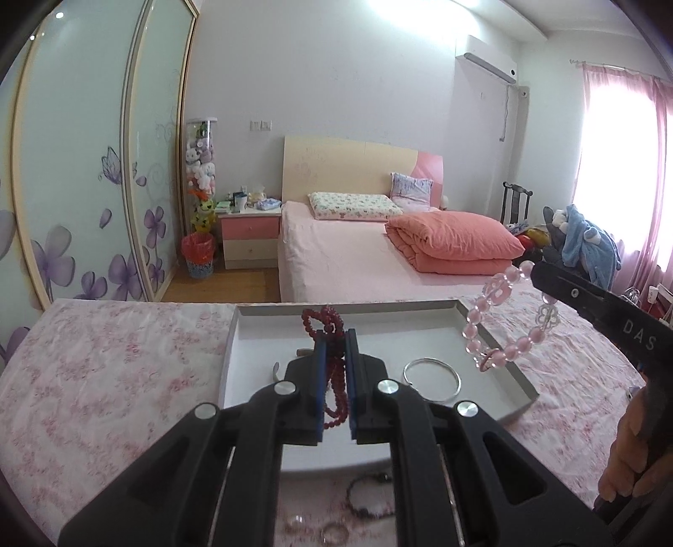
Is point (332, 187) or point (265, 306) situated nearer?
point (265, 306)

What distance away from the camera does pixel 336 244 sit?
1.401m

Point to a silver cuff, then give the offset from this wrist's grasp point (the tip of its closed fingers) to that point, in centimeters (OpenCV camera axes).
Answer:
(276, 370), offset (-6.3, 6.8, 12.6)

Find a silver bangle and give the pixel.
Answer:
(432,374)

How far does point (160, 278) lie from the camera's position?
1.479 metres

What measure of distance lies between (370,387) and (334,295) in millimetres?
904

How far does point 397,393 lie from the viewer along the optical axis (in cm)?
7.2

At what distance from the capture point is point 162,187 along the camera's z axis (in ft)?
4.803

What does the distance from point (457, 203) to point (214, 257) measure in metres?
2.462

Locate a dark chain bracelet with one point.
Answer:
[370,500]

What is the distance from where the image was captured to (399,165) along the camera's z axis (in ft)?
6.887

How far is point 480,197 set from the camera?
8.338ft

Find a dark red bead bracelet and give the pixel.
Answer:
(324, 322)

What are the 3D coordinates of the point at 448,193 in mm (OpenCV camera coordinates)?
(1181, -847, 2429)

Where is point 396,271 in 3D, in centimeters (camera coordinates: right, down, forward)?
(28.5, -1.3, 119.9)

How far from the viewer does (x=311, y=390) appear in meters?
0.076

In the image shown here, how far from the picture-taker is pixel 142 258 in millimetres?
1196

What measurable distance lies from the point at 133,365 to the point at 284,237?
141.4cm

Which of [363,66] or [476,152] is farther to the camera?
[476,152]

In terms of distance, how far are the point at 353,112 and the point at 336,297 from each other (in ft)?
5.591

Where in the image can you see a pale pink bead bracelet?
(504, 319)

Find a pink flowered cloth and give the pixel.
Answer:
(105, 378)

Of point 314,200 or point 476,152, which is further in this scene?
point 476,152
